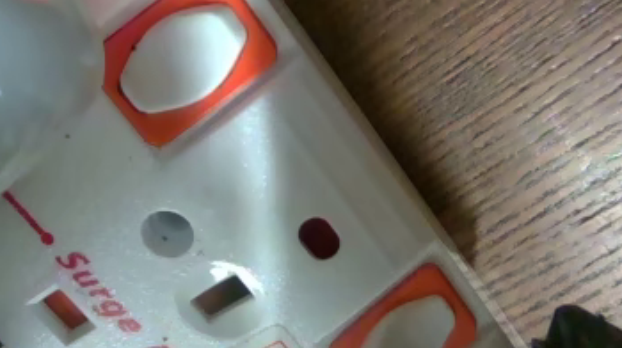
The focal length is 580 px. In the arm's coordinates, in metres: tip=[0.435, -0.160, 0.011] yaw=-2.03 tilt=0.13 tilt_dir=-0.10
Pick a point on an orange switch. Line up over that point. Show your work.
Orange switch: at (414, 331)
Spot straight below the gripper: (269, 330)
Gap right in the image ≈ 0.022 m
Gap up in the image ≈ 0.004 m
Image right, in the arm's axes = (cos(yaw), sin(yaw)) = (cos(-2.03), sin(-2.03)) = (-0.443, -0.896)
Image up, in the arm's axes = (-sin(yaw), cos(yaw)) = (0.896, -0.443)
Move = gap right × image right + gap up × image up = 0.022 × (-0.443, -0.896) + 0.004 × (0.896, -0.443) = (-0.006, -0.021) m
Target = tip + move = (0.435, -0.160) + (-0.006, -0.021) = (0.429, -0.181) m
Distance to move = √((-0.006)² + (-0.021)²) = 0.022 m
Lined up before the move (within 0.02 m)? 0.022 ≥ 0.02, so no
